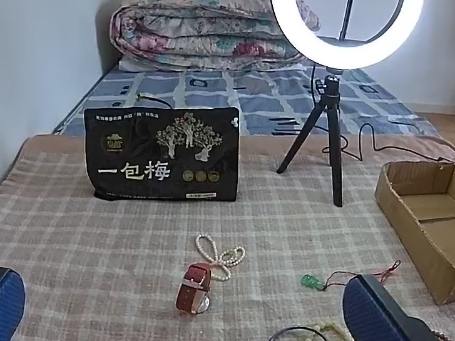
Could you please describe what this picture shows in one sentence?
A plaid cloth surface holds a dark package with Chinese writing, a lit ring light on a tripod, a watch, a string of beads and an open cardboard box, with folded floral bedding behind them.

I need to know which of the red-strap watch at x=194, y=296 and the folded quilt at x=209, y=25 is farther from the camera.
the folded quilt

Compute the real length of the black snack bag at x=162, y=155. A rough figure will do. Write numbers in words.
two hundred thirty-seven millimetres

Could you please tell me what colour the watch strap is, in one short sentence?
The watch strap is red.

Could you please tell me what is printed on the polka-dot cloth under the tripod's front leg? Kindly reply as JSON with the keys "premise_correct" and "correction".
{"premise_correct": false, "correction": "The cloth under the tripod's front leg has a plaid pattern, not polka dots."}

